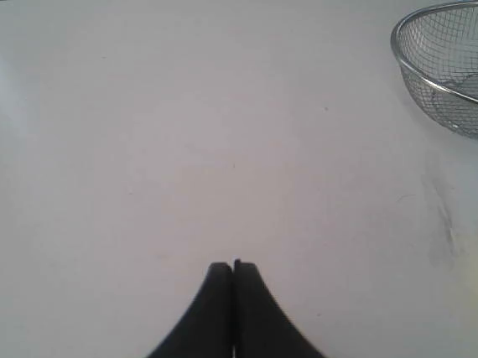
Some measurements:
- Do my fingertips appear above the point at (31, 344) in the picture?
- Yes.
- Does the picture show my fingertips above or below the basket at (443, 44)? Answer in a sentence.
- The fingertips appear below the basket at (443, 44) in the picture.
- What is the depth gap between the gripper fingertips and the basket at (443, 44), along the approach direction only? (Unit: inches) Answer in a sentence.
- The approach depth from the fingertips to the basket at (443, 44) is about 13.5 inches.
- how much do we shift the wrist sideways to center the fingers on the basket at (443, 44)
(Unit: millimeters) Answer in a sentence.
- The left/right gap between the gripper fingers and the basket at (443, 44) measures 217 millimeters to the right.
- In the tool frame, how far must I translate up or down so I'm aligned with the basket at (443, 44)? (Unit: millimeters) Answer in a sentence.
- The TCP, moving up or down in the gripper frame to center on the basket at (443, 44), needs to go 55 millimeters up.
